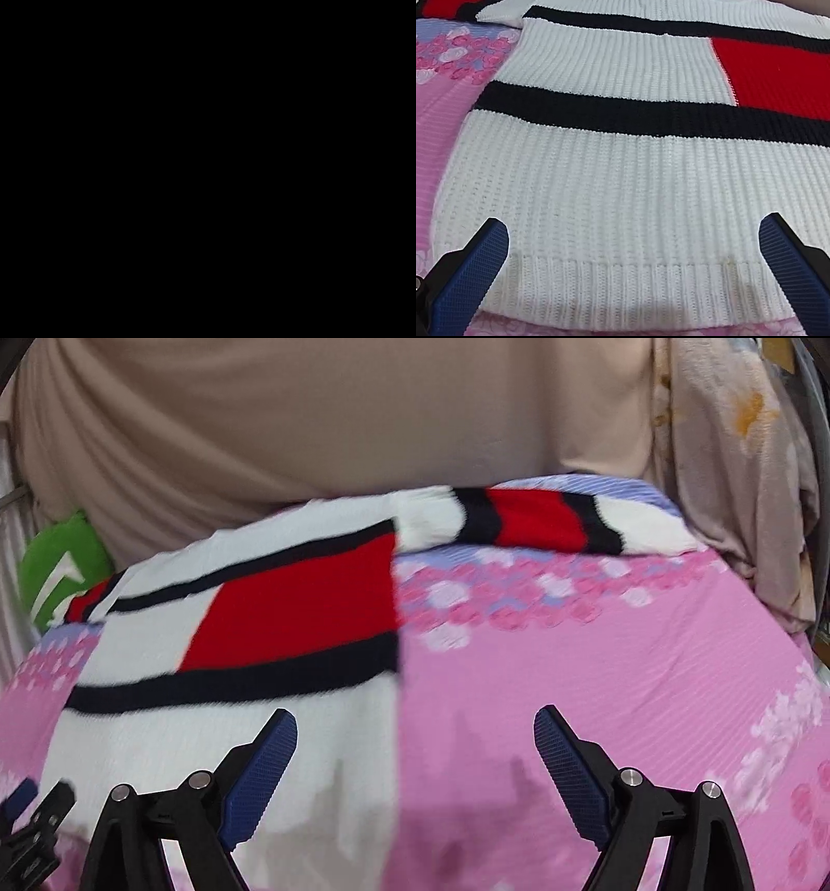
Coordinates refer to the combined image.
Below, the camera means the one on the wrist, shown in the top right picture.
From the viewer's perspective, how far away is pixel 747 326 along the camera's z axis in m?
0.13

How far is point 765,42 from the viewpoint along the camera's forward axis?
1.131 ft

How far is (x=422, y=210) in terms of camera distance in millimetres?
165

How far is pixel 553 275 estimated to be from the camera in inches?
5.86

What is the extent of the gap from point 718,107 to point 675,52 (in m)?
0.10

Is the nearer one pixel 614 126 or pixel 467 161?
pixel 467 161

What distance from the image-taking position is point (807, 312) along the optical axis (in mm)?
71

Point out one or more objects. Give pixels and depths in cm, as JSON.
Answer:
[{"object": "white knitted sweater", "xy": [682, 182], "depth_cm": 19.3}]

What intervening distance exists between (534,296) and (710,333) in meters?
0.09

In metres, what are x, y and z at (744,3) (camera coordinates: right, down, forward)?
(0.189, -0.250, 0.402)

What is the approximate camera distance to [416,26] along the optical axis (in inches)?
14.34

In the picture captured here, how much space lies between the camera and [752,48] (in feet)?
1.09

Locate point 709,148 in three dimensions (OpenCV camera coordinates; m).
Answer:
(0.062, -0.013, 0.215)

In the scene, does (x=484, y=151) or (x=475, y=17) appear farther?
(x=475, y=17)

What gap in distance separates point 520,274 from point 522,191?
0.176 feet

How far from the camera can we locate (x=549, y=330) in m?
0.13

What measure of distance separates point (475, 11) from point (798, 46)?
46.4 cm

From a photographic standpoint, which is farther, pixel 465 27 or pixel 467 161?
pixel 465 27
